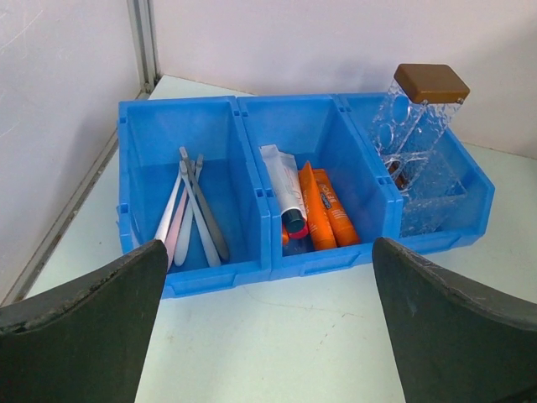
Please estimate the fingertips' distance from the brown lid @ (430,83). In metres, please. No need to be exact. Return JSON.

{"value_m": 0.39}

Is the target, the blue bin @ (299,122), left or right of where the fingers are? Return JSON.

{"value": "right"}

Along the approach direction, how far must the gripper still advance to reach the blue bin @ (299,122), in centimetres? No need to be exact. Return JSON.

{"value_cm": 37}

